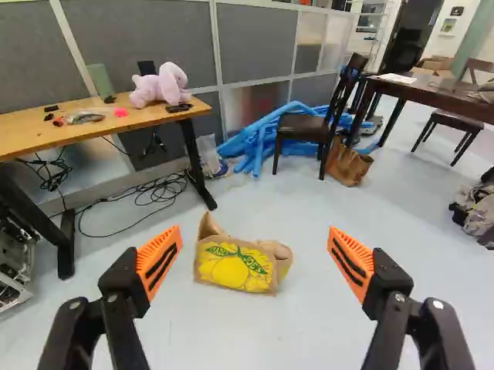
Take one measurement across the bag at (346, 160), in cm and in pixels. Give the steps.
Actual size ≈ 29.3 cm
Opposite edges: (335, 178), (354, 150)
Size in the image = √((354 − 335)² + (178 − 150)²) = 34 px
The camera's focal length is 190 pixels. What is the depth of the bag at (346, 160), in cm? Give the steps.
Distance from the camera = focal length × actual size / size in the image = 190 × 29.3 / 34 = 163.7 cm
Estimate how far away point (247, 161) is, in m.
1.820
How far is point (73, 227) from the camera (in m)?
1.243
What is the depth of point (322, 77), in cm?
226.9
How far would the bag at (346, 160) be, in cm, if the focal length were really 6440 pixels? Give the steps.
Distance from the camera = focal length × actual size / size in the image = 6440 × 29.3 / 34 = 5549.8 cm
